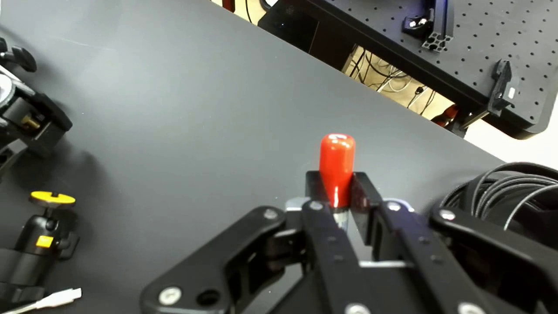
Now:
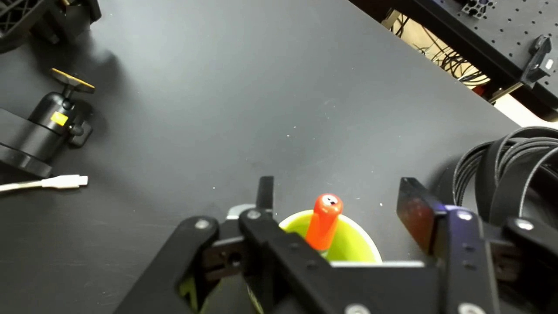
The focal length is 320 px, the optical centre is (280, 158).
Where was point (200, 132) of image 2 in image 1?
[184, 220]
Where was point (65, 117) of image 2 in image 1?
[50, 238]
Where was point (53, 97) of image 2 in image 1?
[36, 220]
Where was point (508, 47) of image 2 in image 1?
[471, 76]
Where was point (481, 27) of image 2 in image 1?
[442, 60]
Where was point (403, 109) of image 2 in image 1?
[378, 159]
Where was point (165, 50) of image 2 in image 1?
[140, 140]
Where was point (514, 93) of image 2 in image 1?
[484, 118]
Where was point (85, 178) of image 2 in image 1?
[78, 290]
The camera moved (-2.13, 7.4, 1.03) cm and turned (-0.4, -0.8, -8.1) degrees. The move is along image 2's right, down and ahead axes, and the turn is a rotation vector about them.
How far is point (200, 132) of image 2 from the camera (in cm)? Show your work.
Same point in image 1: (184, 220)
Lens distortion: small
Without the rotation = (184, 220) rotated by (0.4, 0.8, 8.1) degrees = (181, 204)
Shift in y = 204 − 132 = 72 px
Pixels from centre = 204 − 158 = 46 px
Depth = (focal length × move down − pixels from centre × move ahead) / shift = (320 × 7.4 − 46 × 1.03) / 72 = (2368 − 47.38) / 72 = 2320.62 / 72 = 32.2 cm
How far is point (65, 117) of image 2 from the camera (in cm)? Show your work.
Same point in image 1: (50, 238)
Lens distortion: small
Without the rotation = (50, 238) rotated by (0.4, 0.8, 8.1) degrees = (48, 202)
Shift in y = 202 − 117 = 85 px
Pixels from centre = 202 − 158 = 44 px
Depth = (focal length × move down − pixels from centre × move ahead) / shift = (320 × 7.4 − 44 × 1.03) / 85 = (2368 − 45.32) / 85 = 2322.68 / 85 = 27.3 cm
